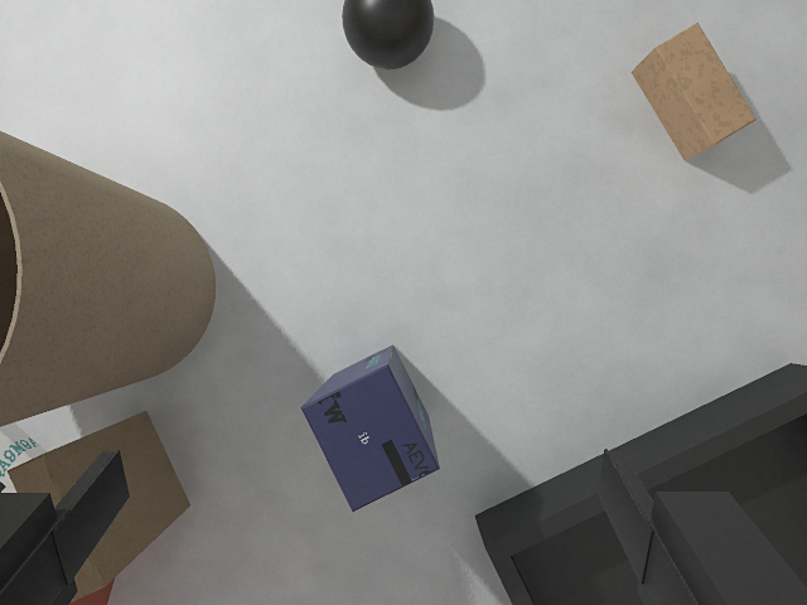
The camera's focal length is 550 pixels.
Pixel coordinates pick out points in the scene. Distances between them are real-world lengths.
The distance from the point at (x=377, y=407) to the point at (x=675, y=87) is 7.9 in.
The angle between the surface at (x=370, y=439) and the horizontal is 0°.
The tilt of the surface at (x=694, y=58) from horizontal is 0°.
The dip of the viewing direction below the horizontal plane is 90°.
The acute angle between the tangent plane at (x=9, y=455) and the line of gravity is 90°.
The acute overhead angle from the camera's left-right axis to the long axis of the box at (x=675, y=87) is 59°.
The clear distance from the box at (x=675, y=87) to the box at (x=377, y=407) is 6.8 in.
